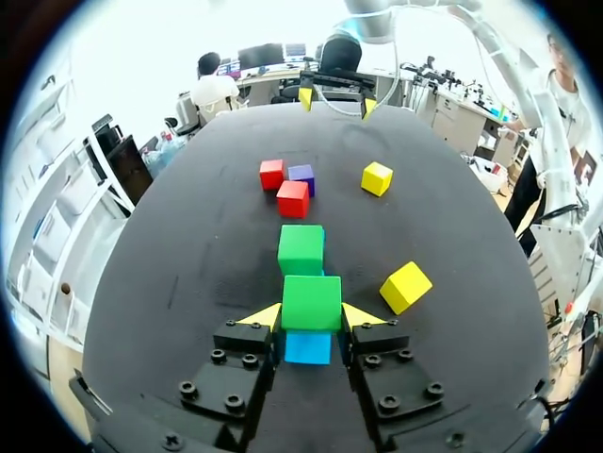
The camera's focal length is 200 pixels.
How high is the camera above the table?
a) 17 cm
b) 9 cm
a
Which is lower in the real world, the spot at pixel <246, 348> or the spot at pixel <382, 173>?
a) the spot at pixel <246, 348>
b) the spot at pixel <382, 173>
b
